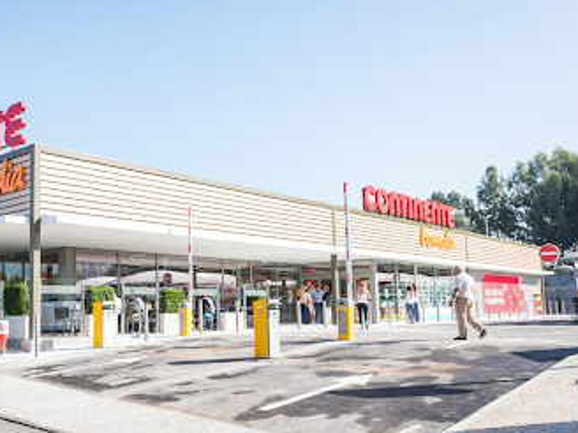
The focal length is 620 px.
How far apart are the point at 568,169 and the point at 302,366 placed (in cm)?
6852

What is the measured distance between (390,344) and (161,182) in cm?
890

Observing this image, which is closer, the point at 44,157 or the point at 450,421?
the point at 450,421

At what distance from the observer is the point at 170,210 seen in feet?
63.3

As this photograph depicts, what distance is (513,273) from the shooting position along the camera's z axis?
44015 mm

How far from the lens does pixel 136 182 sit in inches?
722

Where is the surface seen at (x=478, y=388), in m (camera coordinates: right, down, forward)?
(2.45, 2.27, 8.66)

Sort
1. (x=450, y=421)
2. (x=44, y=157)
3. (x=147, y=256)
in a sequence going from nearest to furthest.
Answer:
(x=450, y=421)
(x=44, y=157)
(x=147, y=256)

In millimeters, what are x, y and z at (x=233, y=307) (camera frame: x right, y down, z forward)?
(-2153, 3505, 23875)

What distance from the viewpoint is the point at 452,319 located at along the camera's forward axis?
114 ft

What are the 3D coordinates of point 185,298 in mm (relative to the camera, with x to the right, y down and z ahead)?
(-3692, 2941, 21943)

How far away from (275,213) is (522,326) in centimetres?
918

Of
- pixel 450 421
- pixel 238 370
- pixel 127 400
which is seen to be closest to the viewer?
pixel 450 421

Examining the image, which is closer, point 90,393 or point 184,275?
point 90,393

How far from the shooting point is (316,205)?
85.7ft

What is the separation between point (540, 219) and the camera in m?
73.2

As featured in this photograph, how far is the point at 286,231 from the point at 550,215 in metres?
54.9

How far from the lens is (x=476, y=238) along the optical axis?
130 ft

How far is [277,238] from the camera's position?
2366cm

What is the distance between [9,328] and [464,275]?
12.1m

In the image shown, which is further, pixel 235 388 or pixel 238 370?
pixel 238 370

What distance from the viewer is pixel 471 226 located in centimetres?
8333

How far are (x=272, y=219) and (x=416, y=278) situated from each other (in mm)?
12572
